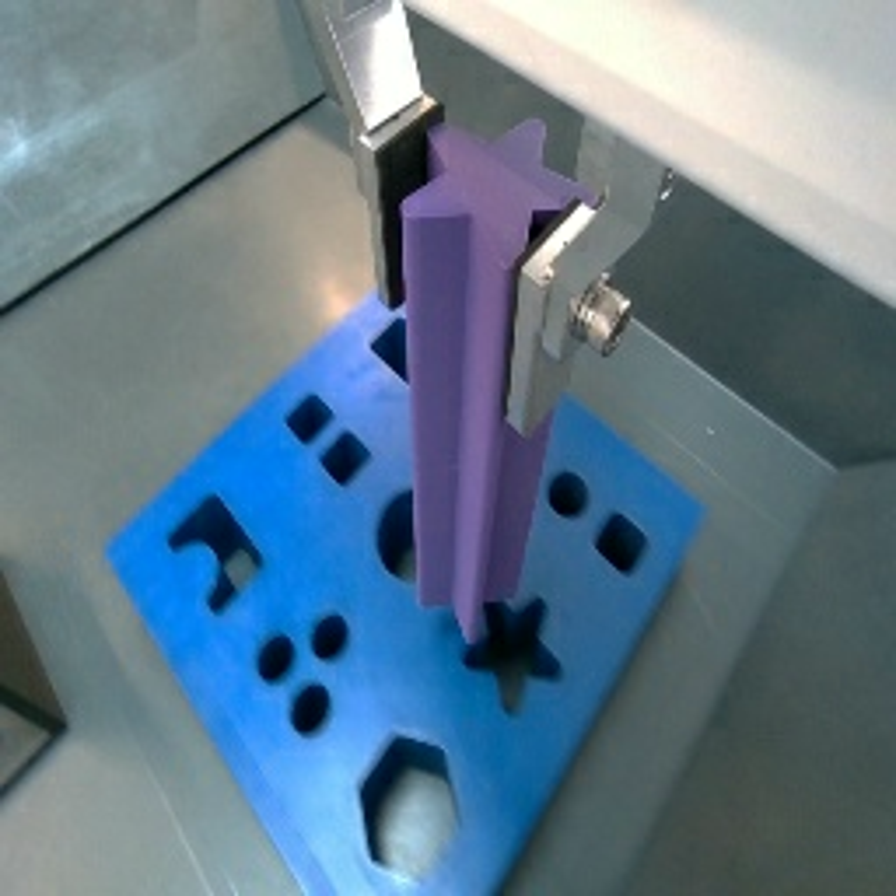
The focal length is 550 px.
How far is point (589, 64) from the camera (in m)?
0.078
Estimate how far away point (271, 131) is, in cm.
55.7
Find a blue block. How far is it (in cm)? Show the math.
Position in the image: (264, 575)
Endpoints: (231, 427), (568, 764)
Size in pixels = sqrt((568 - 231)^2 + (764 - 427)^2) = 477 px
Actual size ≈ 22.6 cm
Depth = focal length * actual size / size in pixels = 550 * 22.6 / 477 = 26.1 cm
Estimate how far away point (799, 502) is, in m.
0.341
